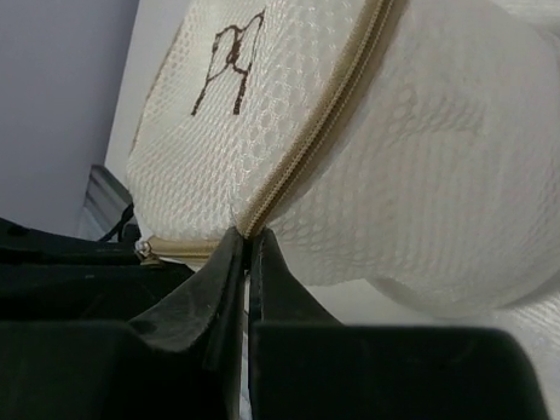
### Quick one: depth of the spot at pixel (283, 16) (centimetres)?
About 13.9 cm

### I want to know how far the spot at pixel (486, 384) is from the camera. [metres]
About 0.032 m

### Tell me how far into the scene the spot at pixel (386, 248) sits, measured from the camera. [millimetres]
About 168 mm

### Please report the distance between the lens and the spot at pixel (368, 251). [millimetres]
About 166 mm

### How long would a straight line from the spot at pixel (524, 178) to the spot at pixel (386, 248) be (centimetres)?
About 6.4 cm

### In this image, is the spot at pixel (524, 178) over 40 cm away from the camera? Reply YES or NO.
NO

